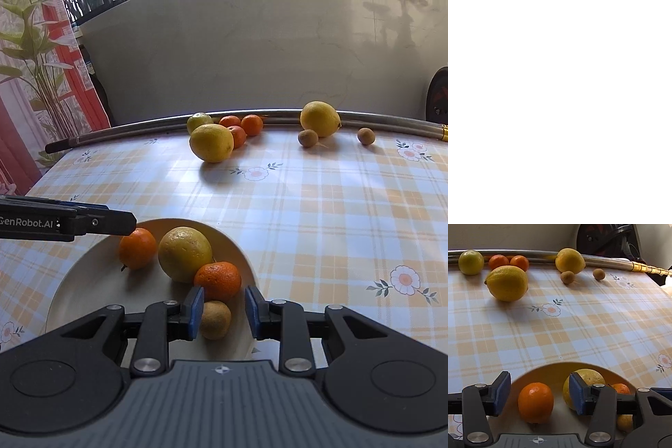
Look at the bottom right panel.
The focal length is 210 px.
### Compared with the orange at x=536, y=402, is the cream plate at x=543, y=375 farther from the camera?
Yes.

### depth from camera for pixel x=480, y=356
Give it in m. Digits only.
0.222

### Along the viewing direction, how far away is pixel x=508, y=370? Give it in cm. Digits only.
22.3

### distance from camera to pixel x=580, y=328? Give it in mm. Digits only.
307

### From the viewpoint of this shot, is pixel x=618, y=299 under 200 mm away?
No.

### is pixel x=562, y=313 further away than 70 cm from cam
No.

